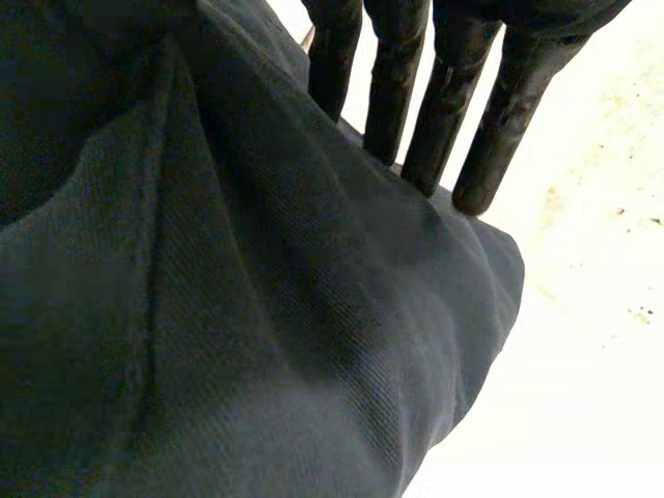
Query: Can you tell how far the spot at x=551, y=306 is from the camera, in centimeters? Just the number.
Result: 57.5
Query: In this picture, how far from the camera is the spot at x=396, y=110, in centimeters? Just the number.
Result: 13.0
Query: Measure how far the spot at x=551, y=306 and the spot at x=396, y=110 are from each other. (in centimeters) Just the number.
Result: 54.9
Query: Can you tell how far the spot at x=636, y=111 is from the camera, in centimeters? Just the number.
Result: 54.0
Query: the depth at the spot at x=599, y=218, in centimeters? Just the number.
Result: 55.9
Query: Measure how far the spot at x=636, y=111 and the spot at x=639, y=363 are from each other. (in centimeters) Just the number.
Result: 33.3
